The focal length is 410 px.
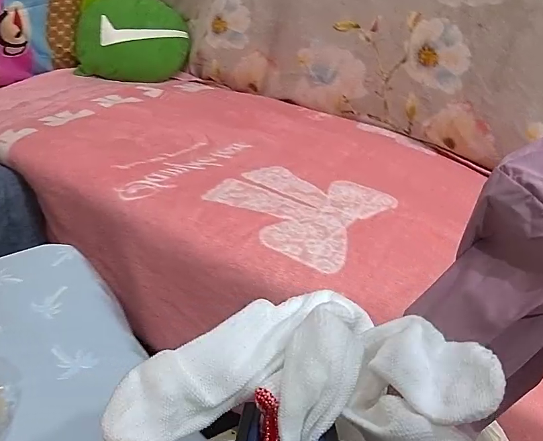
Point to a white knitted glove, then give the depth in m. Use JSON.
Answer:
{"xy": [301, 381], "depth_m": 0.102}

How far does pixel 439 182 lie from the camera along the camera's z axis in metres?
0.769

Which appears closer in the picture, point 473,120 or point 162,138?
point 162,138

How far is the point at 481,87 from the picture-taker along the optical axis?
82.6 centimetres

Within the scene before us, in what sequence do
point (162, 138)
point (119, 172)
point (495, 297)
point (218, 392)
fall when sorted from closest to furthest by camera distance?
point (218, 392) < point (495, 297) < point (119, 172) < point (162, 138)

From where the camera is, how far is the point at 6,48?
86.3cm

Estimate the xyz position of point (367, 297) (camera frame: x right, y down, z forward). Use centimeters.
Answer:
(10.4, 8.2, 43.3)

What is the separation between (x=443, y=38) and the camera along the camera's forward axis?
2.708ft

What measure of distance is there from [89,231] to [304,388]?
0.574 metres

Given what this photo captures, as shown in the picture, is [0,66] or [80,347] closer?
[80,347]

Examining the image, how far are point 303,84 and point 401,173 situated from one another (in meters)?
0.450

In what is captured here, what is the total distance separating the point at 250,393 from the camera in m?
0.105

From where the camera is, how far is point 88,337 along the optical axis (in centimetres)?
37.3

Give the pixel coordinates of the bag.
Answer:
(535, 247)

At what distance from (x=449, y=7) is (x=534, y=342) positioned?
90.6 cm

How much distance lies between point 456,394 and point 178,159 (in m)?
0.630

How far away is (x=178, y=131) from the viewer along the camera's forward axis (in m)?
0.786

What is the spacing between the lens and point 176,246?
1.631ft

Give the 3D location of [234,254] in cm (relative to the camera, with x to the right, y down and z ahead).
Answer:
(-4.2, 3.8, 46.9)
